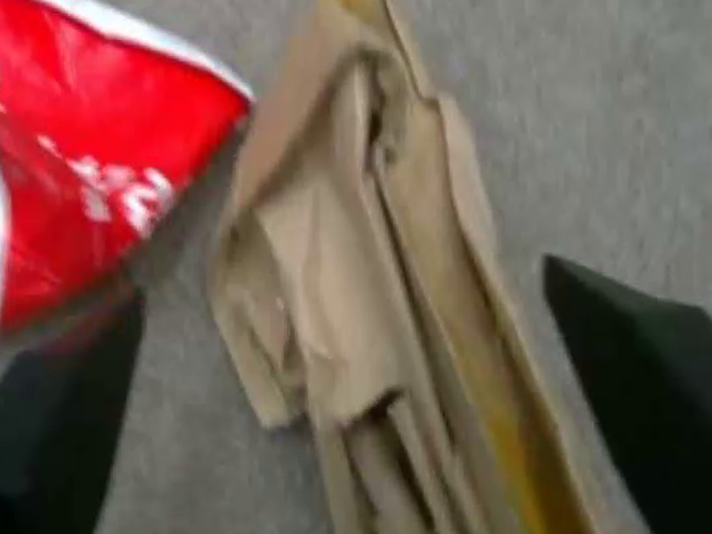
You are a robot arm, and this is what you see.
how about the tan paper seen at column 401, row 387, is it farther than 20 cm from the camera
no
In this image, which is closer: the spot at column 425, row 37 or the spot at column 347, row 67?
The spot at column 347, row 67 is closer to the camera.
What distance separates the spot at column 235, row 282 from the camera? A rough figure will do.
It's about 17 cm away.
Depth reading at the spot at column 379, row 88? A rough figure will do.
14 cm, roughly.
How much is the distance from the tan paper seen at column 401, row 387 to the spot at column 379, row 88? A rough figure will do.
My estimate is 5 cm.
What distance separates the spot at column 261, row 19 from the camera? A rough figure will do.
That's 21 cm.
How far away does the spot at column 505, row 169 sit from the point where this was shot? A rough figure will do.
I'd estimate 21 cm.
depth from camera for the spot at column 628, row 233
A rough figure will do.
Roughly 20 cm.
